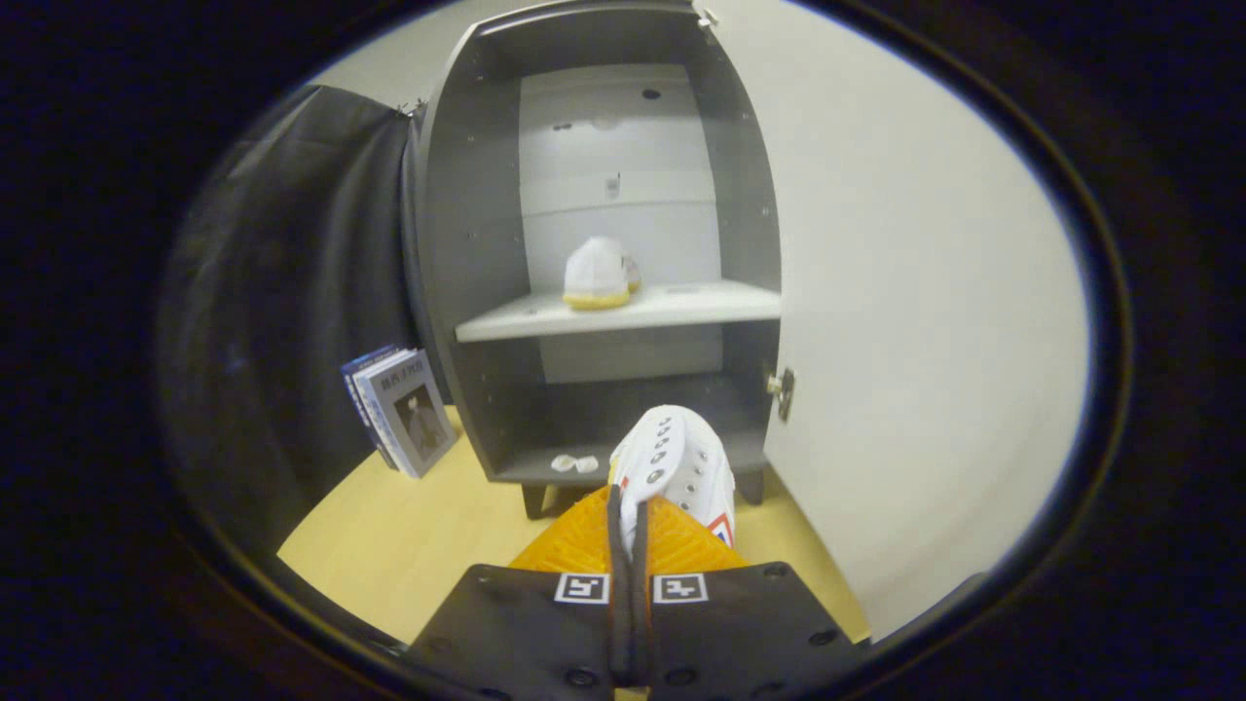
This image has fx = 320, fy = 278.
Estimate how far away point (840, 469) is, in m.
0.201
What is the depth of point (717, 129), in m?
0.330
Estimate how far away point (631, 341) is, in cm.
58.0
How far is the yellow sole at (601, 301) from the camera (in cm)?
27.7
